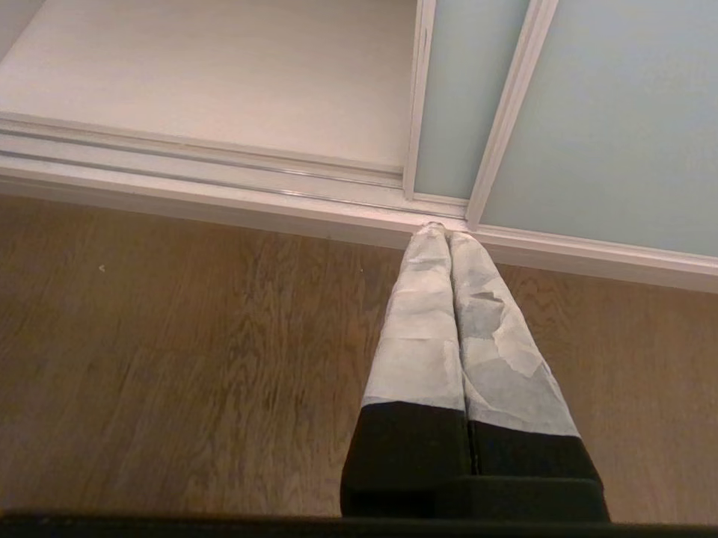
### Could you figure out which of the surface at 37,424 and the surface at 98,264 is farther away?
The surface at 98,264.

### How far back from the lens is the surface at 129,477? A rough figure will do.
Approximately 65 centimetres.

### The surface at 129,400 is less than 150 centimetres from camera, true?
Yes.

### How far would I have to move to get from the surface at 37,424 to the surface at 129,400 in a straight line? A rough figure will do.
Approximately 12 centimetres.

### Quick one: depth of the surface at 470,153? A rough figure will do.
Approximately 63 centimetres.

